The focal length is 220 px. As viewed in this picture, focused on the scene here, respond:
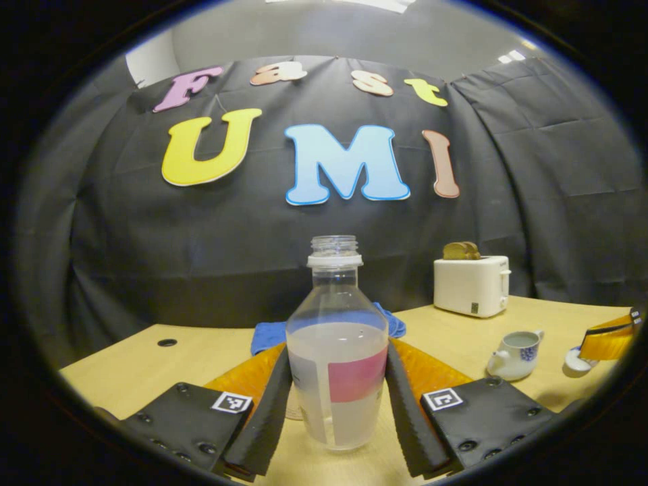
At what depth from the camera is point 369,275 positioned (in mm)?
573

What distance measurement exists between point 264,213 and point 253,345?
14.30 inches

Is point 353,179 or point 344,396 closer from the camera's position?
point 344,396

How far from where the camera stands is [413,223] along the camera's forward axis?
1.978ft

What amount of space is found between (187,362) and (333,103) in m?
0.938

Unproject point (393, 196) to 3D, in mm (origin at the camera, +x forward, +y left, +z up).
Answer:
(588, -202, 156)

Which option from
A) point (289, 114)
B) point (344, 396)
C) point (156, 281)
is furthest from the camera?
point (289, 114)

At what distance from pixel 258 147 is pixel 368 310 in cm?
61.6

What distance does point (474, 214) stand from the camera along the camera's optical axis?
2.164 feet

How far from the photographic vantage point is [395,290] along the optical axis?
23.03 inches

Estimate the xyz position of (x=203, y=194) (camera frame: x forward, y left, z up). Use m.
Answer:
(0.525, 0.340, 0.155)

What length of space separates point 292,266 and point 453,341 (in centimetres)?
42.8

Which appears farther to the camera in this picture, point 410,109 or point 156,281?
point 410,109

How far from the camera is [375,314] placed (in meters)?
0.110

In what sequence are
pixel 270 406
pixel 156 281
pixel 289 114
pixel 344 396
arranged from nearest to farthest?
pixel 270 406 < pixel 344 396 < pixel 156 281 < pixel 289 114

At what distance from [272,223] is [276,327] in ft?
0.978

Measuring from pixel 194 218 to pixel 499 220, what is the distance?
1039 mm

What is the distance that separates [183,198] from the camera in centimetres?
51.5

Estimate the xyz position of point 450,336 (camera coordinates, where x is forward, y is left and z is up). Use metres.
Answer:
(0.352, -0.262, -0.220)

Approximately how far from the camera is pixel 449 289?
49.8cm

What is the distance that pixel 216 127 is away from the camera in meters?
0.552

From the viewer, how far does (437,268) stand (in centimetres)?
55.5

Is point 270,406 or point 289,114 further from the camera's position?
point 289,114
